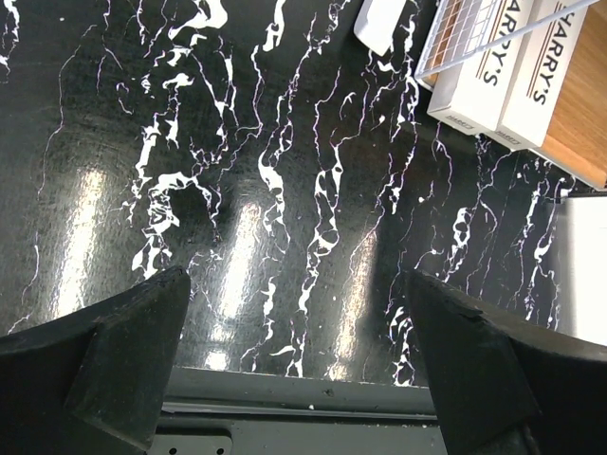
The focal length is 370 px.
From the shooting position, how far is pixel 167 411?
1.033 ft

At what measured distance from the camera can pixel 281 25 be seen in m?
0.306

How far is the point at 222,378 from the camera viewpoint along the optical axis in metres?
0.330

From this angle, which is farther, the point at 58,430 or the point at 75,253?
the point at 75,253

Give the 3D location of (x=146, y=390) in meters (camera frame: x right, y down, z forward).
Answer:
(-0.046, 0.047, 0.107)

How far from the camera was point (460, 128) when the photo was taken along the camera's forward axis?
0.357 metres

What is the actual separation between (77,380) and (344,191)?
29.0 cm

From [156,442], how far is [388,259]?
26.2cm

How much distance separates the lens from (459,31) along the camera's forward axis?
328 mm

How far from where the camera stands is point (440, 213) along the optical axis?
384 mm

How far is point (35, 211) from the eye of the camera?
26.2 cm

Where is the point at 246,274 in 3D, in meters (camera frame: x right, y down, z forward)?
(-0.051, 0.038, 0.321)

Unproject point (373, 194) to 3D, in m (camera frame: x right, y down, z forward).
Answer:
(0.065, -0.035, 0.355)

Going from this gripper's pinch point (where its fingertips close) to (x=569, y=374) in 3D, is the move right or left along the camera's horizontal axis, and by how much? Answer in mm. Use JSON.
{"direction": "right", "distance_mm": 47}

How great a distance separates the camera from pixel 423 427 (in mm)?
409

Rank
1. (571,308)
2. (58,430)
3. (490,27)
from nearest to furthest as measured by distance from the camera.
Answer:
1. (58,430)
2. (490,27)
3. (571,308)

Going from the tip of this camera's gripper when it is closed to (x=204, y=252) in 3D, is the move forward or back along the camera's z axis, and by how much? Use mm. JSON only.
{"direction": "forward", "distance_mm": 157}

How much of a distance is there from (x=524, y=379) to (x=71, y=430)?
91 millimetres

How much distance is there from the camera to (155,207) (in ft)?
0.949

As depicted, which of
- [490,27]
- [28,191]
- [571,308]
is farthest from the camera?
[571,308]

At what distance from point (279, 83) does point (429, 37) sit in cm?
15.8

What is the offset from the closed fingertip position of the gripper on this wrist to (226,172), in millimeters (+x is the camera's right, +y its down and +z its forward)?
(-63, -67, 156)

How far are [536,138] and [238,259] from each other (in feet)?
1.004

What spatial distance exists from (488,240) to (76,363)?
423mm

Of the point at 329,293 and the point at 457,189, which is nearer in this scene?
the point at 329,293

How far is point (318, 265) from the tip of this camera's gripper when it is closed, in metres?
0.195

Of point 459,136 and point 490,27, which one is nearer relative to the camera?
point 490,27
